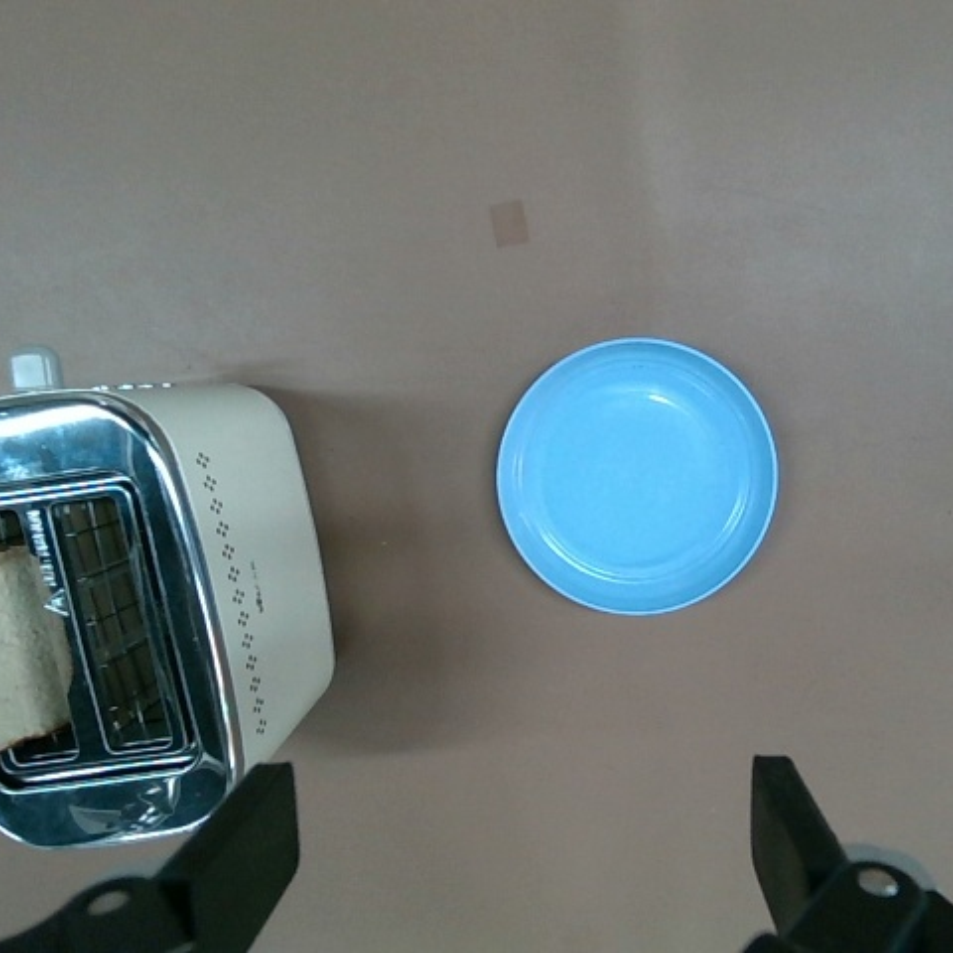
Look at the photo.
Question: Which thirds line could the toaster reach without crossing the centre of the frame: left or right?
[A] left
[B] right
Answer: [A] left

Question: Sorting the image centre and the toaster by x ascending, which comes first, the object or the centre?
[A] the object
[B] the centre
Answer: [A] the object

